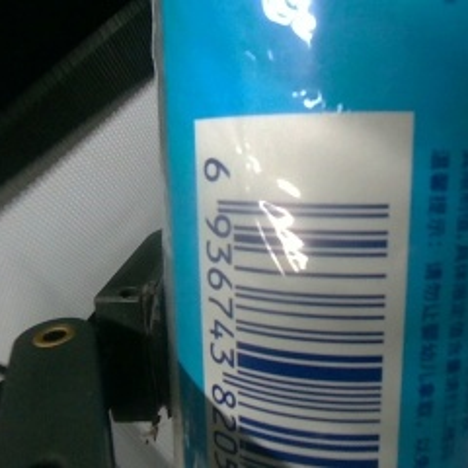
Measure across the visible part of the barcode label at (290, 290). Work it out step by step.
Actual size ~ 2.7 cm
Endpoints: (202, 292), (404, 289)
Apparent size = sqrt((404 - 202)**2 + (292 - 289)**2) = 202 px
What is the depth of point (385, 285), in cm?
5.2
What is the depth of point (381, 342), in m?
0.053
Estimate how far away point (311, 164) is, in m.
0.050
